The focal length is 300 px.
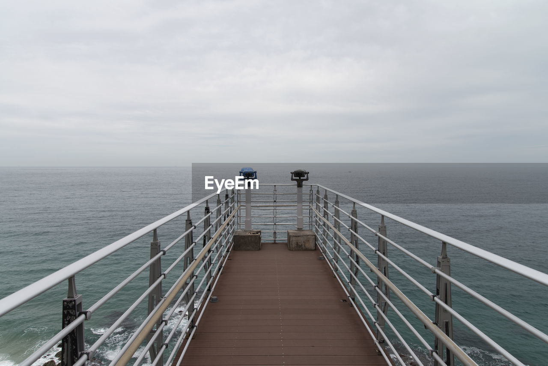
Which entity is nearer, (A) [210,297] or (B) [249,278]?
(A) [210,297]

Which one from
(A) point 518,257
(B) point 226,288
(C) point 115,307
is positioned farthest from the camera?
(A) point 518,257

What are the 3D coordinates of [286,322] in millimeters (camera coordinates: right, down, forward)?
(144, 1644, 3596)

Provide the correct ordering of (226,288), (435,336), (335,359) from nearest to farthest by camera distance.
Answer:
(435,336) < (335,359) < (226,288)

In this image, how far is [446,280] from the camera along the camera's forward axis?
192cm

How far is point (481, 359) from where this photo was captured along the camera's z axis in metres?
12.3

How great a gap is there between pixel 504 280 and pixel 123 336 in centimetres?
2230

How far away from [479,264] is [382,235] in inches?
964

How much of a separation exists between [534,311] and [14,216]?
175 feet

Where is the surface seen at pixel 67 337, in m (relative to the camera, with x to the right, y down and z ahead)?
(-0.88, 0.66, 1.30)

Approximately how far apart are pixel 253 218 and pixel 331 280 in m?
31.0

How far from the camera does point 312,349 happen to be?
10.1 feet

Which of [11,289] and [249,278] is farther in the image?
[11,289]

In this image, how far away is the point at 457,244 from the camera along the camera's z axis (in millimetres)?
1826

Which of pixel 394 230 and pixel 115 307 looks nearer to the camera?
pixel 115 307

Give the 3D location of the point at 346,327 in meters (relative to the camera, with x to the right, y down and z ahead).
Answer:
(0.83, 1.65, 3.48)

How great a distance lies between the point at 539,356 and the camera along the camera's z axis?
12.6 metres

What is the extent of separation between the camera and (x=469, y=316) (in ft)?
49.5

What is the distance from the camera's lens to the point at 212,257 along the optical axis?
1886 centimetres

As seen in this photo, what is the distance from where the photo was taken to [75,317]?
1.30m

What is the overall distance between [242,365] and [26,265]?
25797 millimetres

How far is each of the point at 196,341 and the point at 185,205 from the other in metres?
41.9

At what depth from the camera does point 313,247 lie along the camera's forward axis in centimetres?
666
